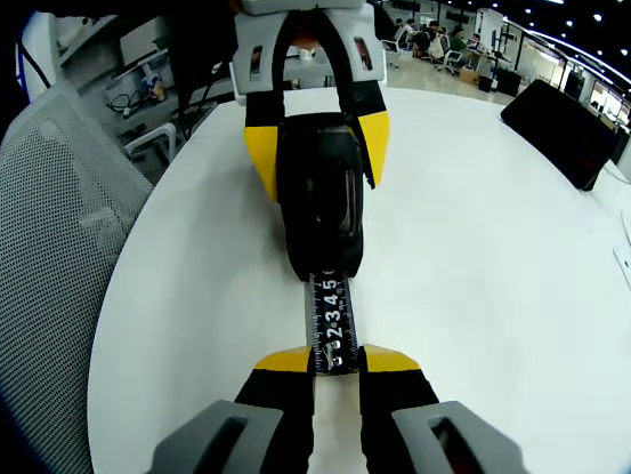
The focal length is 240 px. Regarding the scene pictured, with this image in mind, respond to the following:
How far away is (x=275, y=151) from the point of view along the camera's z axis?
0.131 m

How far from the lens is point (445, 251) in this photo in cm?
15.7

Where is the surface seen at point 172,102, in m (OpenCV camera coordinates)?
(-0.649, -0.595, 0.826)

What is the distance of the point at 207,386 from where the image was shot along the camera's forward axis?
0.366 feet

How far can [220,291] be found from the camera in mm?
152

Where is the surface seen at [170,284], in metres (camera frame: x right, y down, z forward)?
(-0.110, 0.036, 0.157)

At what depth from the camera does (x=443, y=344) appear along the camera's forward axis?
117mm

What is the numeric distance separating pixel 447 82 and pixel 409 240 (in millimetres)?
4172

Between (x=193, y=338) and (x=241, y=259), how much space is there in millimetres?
65

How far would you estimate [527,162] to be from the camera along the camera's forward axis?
232 mm

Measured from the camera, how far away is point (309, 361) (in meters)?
0.091

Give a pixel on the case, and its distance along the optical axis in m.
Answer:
(321, 198), 0.111 m

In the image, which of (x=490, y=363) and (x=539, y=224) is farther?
(x=539, y=224)

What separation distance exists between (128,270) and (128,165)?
13.8 cm

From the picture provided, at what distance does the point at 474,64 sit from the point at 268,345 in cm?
526.8

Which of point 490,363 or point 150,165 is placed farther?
point 150,165

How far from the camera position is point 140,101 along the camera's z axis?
0.895m
